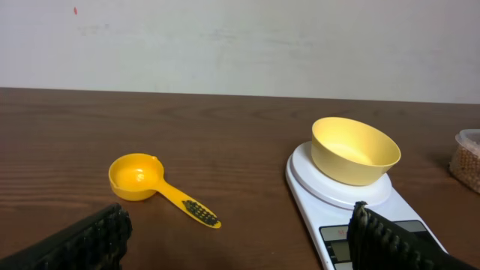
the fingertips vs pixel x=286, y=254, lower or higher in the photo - Higher.
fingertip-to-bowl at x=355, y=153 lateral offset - 177 millimetres right.
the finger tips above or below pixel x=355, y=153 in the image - Below.
